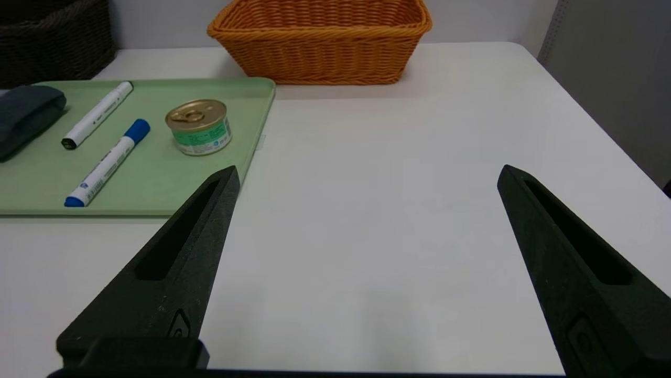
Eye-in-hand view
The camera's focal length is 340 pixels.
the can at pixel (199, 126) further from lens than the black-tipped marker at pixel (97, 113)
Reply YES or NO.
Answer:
NO
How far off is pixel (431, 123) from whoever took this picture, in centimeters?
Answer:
Approximately 41.3 centimeters
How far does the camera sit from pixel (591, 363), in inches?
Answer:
Approximately 2.8 inches
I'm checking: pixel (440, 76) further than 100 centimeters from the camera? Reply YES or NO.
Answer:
NO
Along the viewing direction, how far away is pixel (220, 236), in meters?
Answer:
Approximately 0.104 meters
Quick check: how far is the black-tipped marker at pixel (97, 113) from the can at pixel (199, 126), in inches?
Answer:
Approximately 7.1 inches
